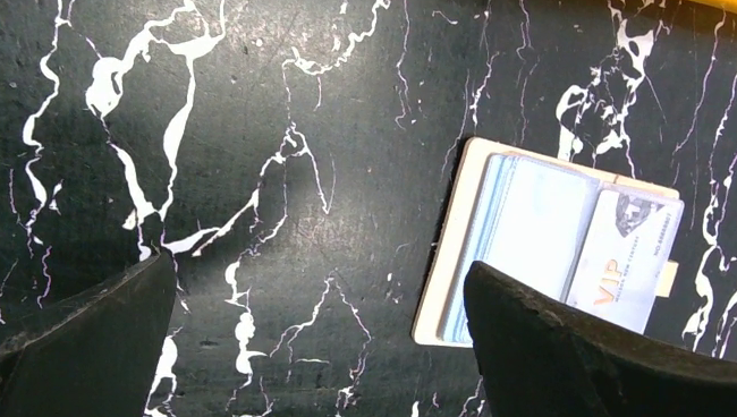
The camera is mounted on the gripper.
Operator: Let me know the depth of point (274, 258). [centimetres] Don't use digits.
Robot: twenty-one centimetres
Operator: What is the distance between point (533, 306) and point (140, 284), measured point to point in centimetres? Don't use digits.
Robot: nine centimetres
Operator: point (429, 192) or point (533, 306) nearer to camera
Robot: point (533, 306)
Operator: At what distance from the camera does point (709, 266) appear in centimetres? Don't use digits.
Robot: thirty-four centimetres
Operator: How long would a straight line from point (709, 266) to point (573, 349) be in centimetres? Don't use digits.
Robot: thirty-two centimetres
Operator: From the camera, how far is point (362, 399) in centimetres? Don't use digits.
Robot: twenty-four centimetres
